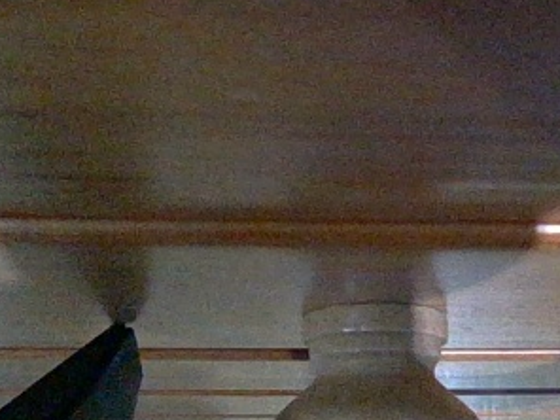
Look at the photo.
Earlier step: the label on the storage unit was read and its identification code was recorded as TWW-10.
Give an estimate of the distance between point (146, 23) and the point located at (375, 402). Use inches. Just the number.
2.5

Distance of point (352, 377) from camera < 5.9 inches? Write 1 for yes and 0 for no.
1

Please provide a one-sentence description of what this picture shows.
The picture is a dim, grainy close-up of brown, wood-like surfaces with horizontal edges and gaps, with a dark pointed gripper finger at the lower left and a pale, rounded object with a narrower neck at the bottom.

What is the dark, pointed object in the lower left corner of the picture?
A gripper finger

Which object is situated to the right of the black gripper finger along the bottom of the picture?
A pale, rounded object with a banded top and a narrower neck is to the right of the gripper finger.

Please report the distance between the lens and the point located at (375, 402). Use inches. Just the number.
3.6

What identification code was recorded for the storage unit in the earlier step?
The recorded identification code was TWW-10.

